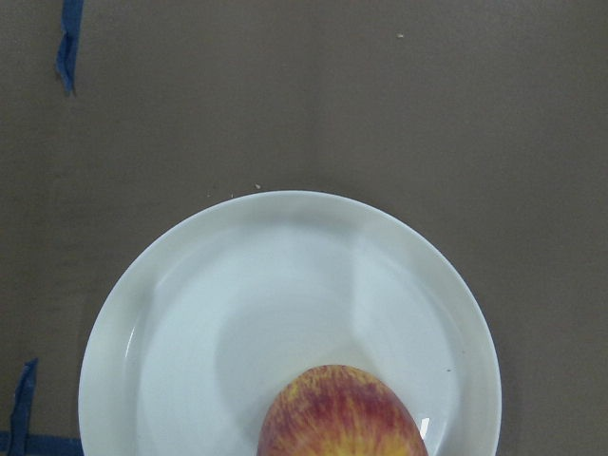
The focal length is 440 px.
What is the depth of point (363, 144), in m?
0.219
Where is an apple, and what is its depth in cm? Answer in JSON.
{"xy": [336, 410], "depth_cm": 16.0}
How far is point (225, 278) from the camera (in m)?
0.210
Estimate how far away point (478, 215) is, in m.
0.220
